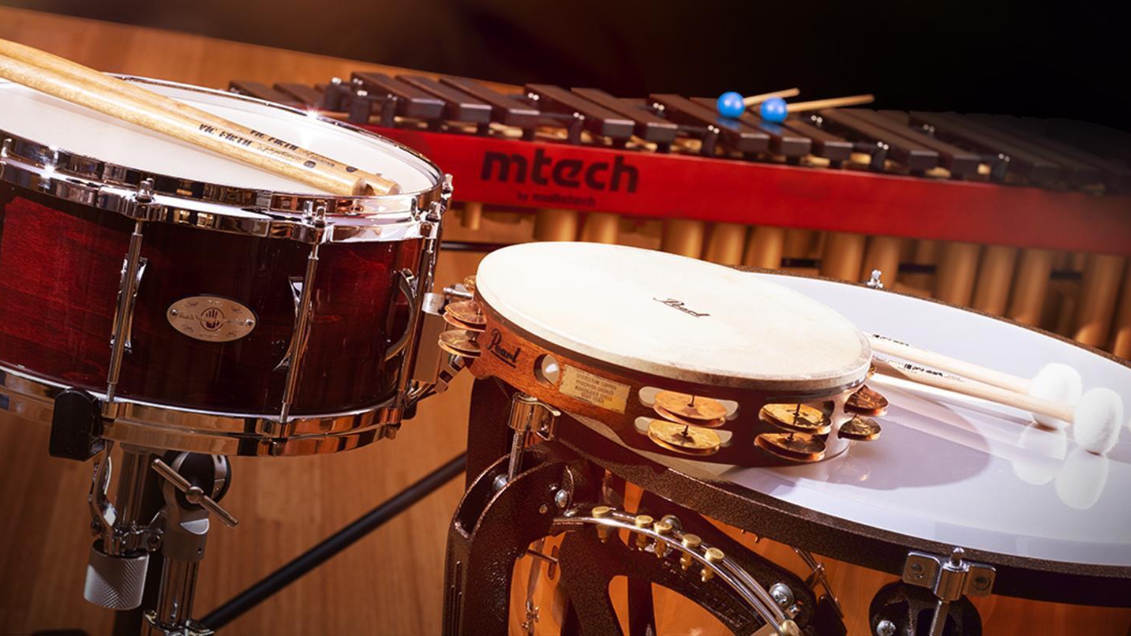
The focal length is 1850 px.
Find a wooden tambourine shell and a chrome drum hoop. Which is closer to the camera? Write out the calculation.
Wooden tambourine shell: at (627, 383), depth ≈ 110.3 cm
Chrome drum hoop: at (177, 189), depth ≈ 124.9 cm
Compare the depths: 110.3 < 124.9
Answer: wooden tambourine shell
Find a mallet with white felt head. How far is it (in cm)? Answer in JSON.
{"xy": [1081, 415], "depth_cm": 124.4}
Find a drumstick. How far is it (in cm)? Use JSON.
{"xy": [143, 96], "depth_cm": 137.5}
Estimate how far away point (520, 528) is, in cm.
118.1
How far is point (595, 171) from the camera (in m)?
1.851
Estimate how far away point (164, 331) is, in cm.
127.8
